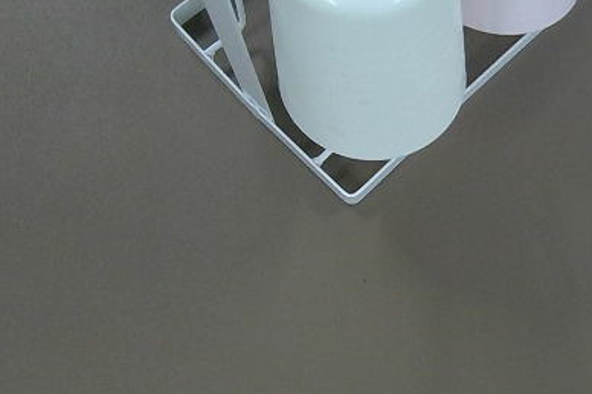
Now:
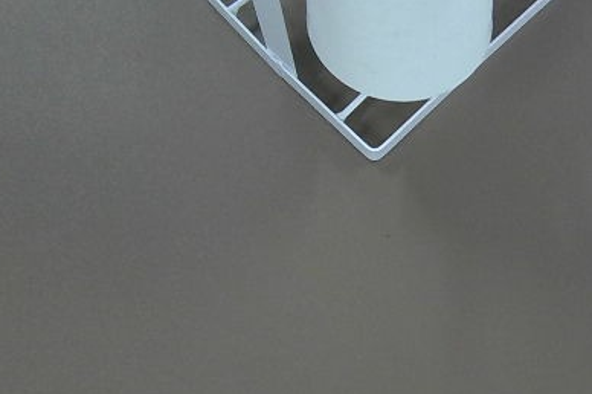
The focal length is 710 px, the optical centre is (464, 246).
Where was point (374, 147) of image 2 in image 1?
[350, 193]
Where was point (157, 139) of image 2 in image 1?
[133, 184]
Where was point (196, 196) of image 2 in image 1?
[171, 241]
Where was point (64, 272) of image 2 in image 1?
[39, 320]
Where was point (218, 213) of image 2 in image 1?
[194, 258]
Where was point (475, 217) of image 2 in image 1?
[452, 262]
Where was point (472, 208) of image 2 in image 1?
[449, 253]
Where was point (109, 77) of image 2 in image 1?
[85, 120]
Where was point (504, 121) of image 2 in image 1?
[483, 163]
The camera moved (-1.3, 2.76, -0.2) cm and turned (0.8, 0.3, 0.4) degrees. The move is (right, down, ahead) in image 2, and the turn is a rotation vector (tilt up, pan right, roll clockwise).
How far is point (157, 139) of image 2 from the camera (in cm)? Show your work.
Same point in image 1: (133, 184)
Lens distortion: small
With the camera's turn undone = (133, 184) rotated by (-0.8, -0.3, -0.4) degrees = (128, 196)
Disparity in y = 196 - 139 = 57 px
Pixels from centre = 196 - 246 = -50 px
Depth = (focal length * move down - pixels from centre * move ahead) / disparity = (710 * 2.76 - (-50) * (-0.2)) / 57 = (1959.6 - 10) / 57 = 1949.6 / 57 = 34.2 cm
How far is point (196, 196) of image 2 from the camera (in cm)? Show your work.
Same point in image 1: (171, 241)
Lens distortion: small
With the camera's turn undone = (171, 241) rotated by (-0.8, -0.3, -0.4) degrees = (167, 253)
Disparity in y = 253 - 196 = 57 px
Pixels from centre = 253 - 246 = 7 px
Depth = (focal length * move down - pixels from centre * move ahead) / disparity = (710 * 2.76 - 7 * (-0.2)) / 57 = (1959.6 - (-1.4)) / 57 = 1961 / 57 = 34.4 cm
